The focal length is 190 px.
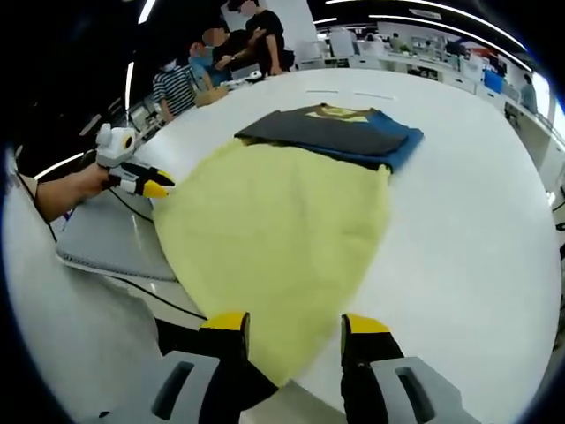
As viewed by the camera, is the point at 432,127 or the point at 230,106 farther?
the point at 230,106

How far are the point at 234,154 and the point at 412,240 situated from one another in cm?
31.6

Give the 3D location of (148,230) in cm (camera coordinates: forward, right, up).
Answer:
(24.8, -23.7, -0.7)

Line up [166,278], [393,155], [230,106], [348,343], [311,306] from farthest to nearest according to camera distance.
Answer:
[230,106], [393,155], [166,278], [311,306], [348,343]

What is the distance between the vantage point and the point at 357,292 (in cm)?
13.2

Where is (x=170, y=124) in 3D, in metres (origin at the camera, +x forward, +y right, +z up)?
(1.087, -0.940, 0.800)

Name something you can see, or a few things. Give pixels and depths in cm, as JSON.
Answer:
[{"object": "yellow cloth", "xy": [273, 248], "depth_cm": 17.6}]

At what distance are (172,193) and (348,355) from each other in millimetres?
375

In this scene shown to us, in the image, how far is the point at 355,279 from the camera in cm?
13.8

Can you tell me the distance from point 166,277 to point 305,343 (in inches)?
6.29

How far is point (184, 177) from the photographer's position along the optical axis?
0.338m

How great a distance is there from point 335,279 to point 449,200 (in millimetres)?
161

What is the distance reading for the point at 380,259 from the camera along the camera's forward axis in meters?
0.143

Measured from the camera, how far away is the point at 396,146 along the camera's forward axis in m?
0.205

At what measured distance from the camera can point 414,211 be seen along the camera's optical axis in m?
0.159

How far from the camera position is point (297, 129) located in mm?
307

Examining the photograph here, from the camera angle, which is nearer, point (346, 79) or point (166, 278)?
point (166, 278)

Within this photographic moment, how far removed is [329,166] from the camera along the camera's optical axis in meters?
0.225
